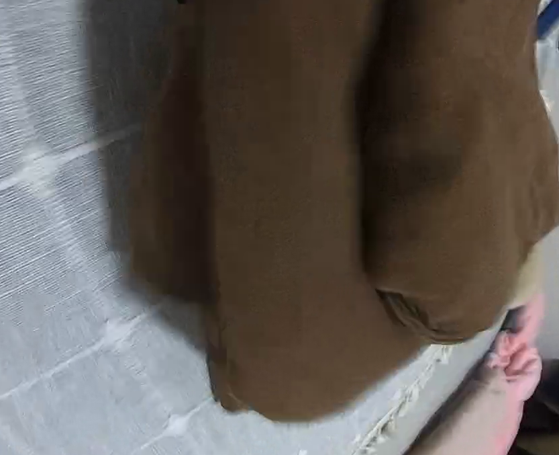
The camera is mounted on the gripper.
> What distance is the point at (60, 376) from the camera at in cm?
The point at (60, 376) sits about 14.2 centimeters away.
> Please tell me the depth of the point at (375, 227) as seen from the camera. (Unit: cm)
About 10.3 centimeters.
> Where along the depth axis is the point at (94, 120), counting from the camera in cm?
Looks like 12.2 centimeters.
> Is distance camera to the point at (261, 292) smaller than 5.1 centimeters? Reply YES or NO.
NO
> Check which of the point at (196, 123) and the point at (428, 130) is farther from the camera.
The point at (196, 123) is further.
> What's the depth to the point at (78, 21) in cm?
I'd say 10.6 centimeters.
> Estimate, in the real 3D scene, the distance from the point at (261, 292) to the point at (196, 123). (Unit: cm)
~5.0 centimeters
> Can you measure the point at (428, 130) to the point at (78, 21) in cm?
I get 10.8 centimeters.
